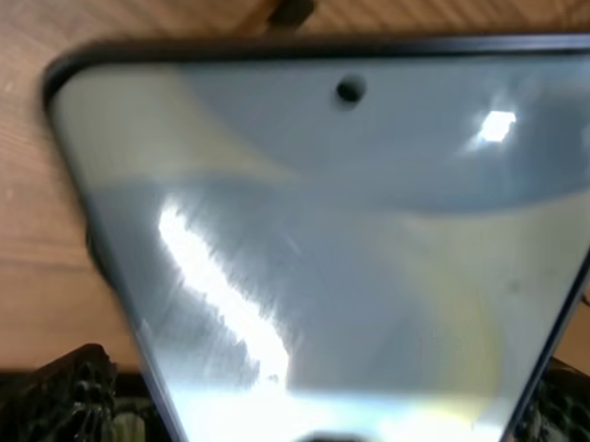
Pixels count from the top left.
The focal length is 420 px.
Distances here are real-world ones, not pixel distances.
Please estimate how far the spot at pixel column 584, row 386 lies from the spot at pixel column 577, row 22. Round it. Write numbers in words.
nine inches
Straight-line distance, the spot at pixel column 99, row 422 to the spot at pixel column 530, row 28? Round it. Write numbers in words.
ten inches
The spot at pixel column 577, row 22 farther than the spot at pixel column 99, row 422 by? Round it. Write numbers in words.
five inches
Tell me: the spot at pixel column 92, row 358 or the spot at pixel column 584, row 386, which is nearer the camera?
the spot at pixel column 584, row 386
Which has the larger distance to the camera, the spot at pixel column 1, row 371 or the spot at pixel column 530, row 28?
the spot at pixel column 1, row 371
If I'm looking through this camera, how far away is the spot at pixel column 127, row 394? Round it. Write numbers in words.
eighteen inches
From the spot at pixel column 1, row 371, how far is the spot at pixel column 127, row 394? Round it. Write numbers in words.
five inches
